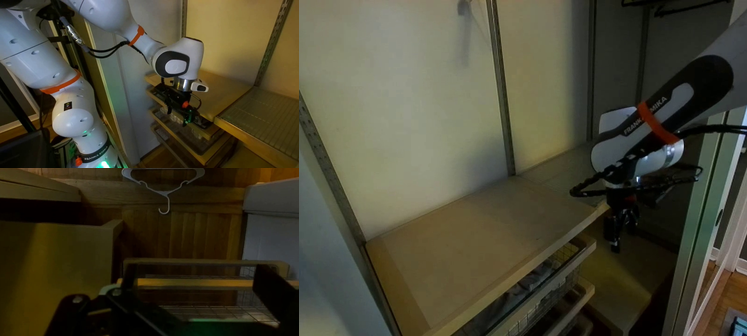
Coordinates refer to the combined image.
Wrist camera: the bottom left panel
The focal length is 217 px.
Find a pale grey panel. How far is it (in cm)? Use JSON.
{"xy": [291, 242], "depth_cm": 78.4}
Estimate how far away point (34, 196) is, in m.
0.540
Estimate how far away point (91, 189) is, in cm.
99.3
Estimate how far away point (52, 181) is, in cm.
65.3
